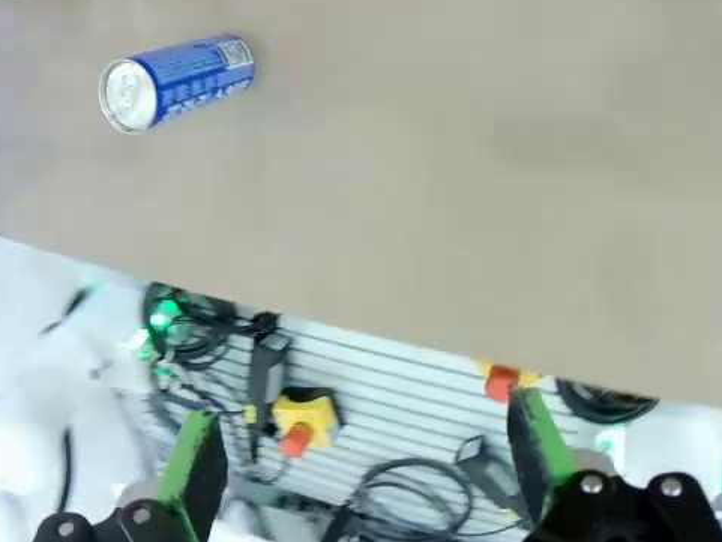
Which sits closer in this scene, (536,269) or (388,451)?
(536,269)

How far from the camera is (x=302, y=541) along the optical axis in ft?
3.04

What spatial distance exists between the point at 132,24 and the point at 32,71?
0.580 ft

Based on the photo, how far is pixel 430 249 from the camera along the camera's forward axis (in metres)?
0.46

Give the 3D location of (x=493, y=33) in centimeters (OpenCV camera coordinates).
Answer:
(9.4, -16.9, 35.5)

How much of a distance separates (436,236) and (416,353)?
0.28 m

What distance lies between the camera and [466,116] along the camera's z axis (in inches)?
15.43

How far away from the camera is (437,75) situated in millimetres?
384

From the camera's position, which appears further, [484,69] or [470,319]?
[470,319]

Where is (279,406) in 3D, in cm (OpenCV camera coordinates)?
(-11.9, 19.7, 77.0)

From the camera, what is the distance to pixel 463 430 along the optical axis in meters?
0.73

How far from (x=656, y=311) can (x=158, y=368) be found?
2.228ft

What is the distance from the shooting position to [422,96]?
39.5cm

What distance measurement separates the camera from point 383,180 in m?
0.44

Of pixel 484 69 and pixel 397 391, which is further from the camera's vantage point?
pixel 397 391

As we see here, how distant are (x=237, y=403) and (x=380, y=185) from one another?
53.5 cm

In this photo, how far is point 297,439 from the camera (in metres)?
0.73
